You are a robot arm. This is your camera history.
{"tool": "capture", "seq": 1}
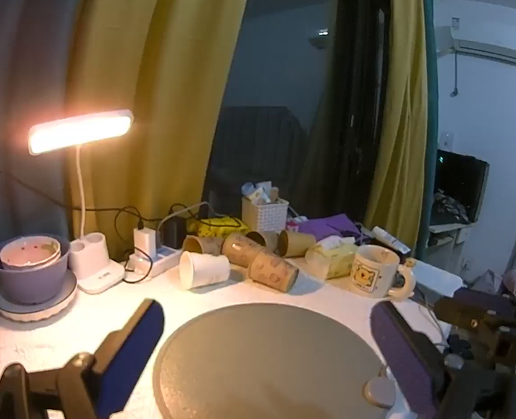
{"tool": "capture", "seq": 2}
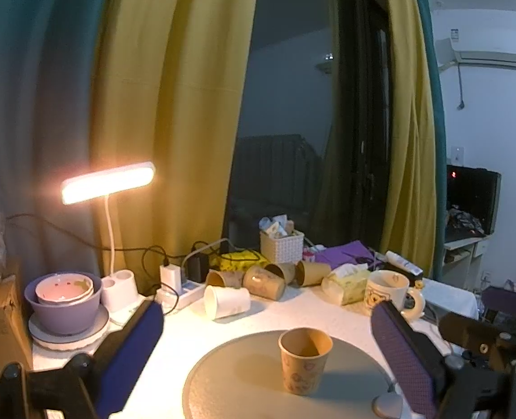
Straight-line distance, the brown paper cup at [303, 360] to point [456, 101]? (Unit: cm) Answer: approx. 241.6 cm
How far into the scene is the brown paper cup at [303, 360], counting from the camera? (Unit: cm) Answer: approx. 30.4 cm
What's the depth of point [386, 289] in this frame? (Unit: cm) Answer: approx. 51.1 cm
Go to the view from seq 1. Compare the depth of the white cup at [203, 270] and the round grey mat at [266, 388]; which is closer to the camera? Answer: the round grey mat
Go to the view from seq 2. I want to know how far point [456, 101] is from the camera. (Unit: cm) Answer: approx. 173.8 cm
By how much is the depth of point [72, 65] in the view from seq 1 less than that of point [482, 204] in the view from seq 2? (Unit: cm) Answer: 113.4 cm
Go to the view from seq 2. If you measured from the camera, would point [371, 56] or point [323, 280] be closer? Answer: point [323, 280]
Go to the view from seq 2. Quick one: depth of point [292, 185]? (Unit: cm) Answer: approx. 123.7 cm
